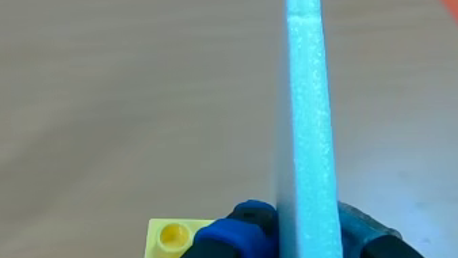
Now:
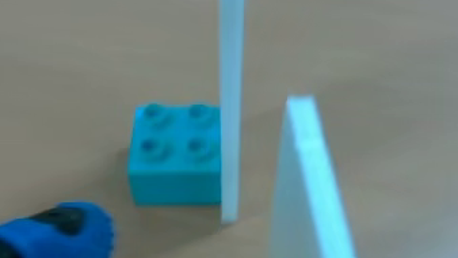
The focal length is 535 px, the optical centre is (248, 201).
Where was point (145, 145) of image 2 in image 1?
out of view
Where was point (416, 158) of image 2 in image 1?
[106, 174]
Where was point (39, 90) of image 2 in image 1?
out of view
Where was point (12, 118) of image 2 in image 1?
out of view
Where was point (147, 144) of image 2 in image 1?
out of view
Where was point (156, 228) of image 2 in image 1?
out of view
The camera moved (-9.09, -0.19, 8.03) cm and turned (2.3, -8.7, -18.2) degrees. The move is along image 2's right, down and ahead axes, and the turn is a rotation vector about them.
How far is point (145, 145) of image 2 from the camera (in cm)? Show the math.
Same point in image 1: out of view, so can't triangulate
Estimated depth ≈ 17.0 cm
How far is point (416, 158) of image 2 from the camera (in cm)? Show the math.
Same point in image 1: (106, 174)
Lens distortion: small
With the camera's turn undone = (106, 174) rotated by (-2.3, 8.7, 18.2) degrees = (201, 166)
Parallax in x = 201 - 416 = -215 px
Pixels from centre = 201 - 248 = -47 px
Depth = (focal length * move right - pixels from centre * move ahead) / parallax = (535 * (-9.09) - (-47) * 8.03) / (-215) = (-4863.15 - (-377.41)) / (-215) = -4485.74 / (-215) = 20.9 cm
